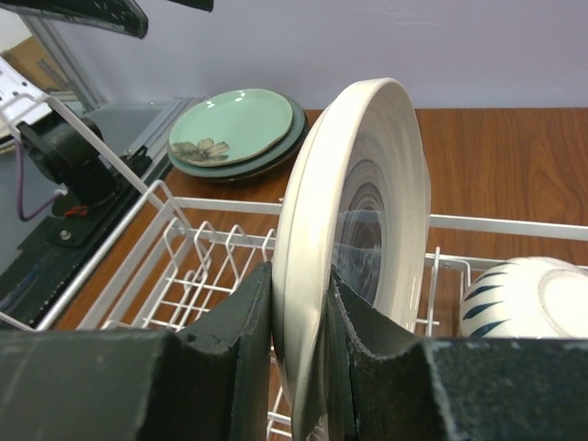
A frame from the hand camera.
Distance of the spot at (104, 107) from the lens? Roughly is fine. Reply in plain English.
0.82 meters.

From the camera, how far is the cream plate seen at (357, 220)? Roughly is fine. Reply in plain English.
0.20 meters or so.

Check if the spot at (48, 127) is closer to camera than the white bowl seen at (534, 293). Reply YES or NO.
NO

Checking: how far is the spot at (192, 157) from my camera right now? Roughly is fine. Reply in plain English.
Somewhere near 0.53 meters.

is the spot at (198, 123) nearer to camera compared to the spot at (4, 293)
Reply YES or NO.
NO

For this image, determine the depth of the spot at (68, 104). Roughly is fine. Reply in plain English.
Close to 0.85 meters.

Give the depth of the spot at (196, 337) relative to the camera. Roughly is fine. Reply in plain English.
Somewhere near 0.07 meters.

